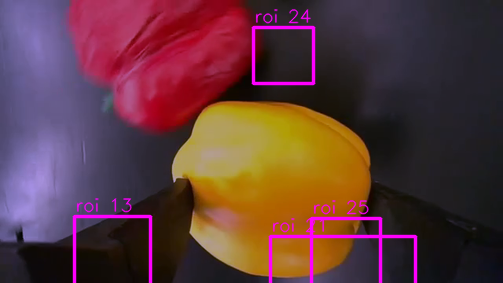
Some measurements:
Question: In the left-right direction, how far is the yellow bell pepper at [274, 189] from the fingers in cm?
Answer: left: 0.3

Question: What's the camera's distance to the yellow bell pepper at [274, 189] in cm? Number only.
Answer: 8.5

